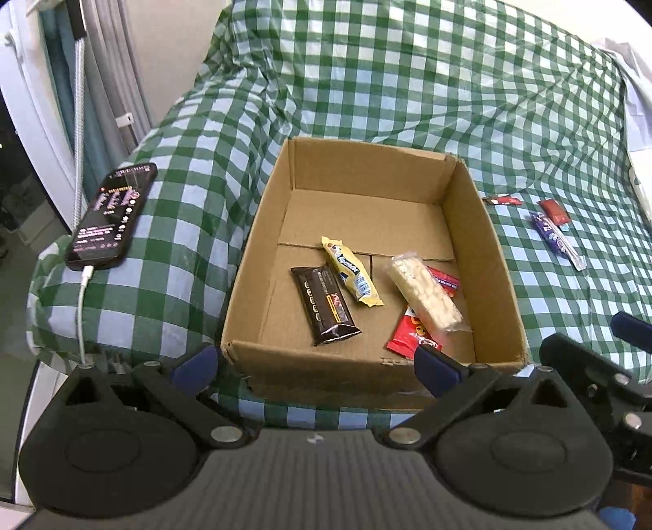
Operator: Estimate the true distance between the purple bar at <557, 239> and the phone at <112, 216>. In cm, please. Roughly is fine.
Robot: 70 centimeters.
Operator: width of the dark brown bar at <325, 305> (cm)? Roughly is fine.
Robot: 5 centimeters.
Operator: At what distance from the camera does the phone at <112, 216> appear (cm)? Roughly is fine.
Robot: 26 centimeters.
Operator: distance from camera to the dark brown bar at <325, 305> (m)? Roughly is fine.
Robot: 0.34 meters.
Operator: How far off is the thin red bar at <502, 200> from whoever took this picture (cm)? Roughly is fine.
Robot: 52 centimeters.
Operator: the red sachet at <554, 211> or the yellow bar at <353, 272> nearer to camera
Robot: The yellow bar.
